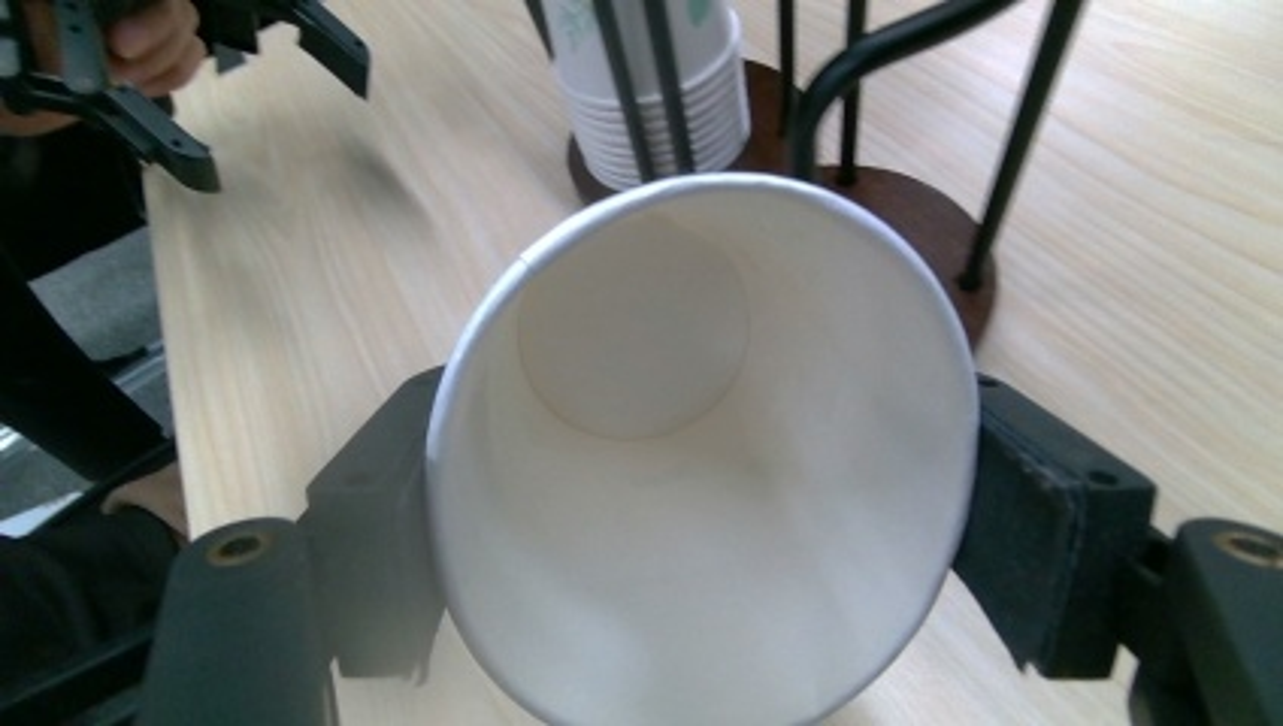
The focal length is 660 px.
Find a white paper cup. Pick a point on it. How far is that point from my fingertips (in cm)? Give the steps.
Where the fingertips would meet: pixel (692, 400), depth ~ 11.2 cm
White paper cup: pixel (706, 415), depth ~ 14.8 cm
Forward = object depth - fingertip depth = 14.8 - 11.2 = 3.6 cm
Right of the fingertips ~ 0.6 cm
Down from the fingertips ~ 0.6 cm
Distance = sqrt(forward**2 + right**2 + down**2) = sqrt(3.6**2 + 0.6**2 + 0.6**2) = 3.7 cm
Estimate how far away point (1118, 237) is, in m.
0.225
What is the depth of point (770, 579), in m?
0.098
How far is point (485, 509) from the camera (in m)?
0.089
